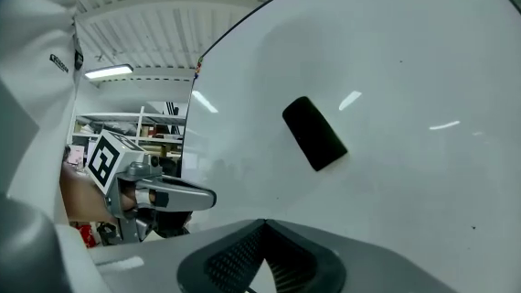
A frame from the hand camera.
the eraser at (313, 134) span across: 6.2 cm.
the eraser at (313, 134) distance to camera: 22.6 cm.
